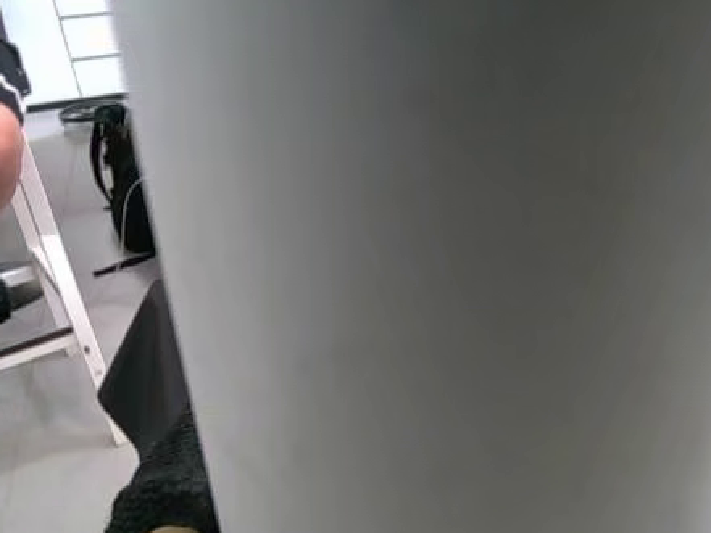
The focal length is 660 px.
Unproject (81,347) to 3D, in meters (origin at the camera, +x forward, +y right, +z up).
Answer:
(1.112, -0.466, -0.139)

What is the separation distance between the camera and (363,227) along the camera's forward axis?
0.139 ft

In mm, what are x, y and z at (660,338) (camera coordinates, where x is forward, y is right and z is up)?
(43, 21, -5)

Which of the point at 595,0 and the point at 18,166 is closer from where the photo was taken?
the point at 595,0

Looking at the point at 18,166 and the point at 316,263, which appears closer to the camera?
the point at 316,263

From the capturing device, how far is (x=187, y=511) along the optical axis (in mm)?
65

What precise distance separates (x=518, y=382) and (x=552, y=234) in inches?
0.43

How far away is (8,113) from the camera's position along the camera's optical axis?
884 millimetres

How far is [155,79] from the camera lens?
0.047 m

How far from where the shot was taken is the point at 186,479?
0.068 m

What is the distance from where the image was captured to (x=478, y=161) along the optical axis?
3.9 cm

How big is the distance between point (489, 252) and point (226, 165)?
19mm

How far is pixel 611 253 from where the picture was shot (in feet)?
0.134

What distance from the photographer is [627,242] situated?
0.041 metres

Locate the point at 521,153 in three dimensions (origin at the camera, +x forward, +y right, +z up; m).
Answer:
(0.039, 0.010, 0.007)

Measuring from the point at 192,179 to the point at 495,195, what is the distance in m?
0.022

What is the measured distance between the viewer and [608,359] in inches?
1.72

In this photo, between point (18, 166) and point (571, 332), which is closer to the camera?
point (571, 332)

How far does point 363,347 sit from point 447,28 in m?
0.021

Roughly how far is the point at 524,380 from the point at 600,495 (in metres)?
0.012
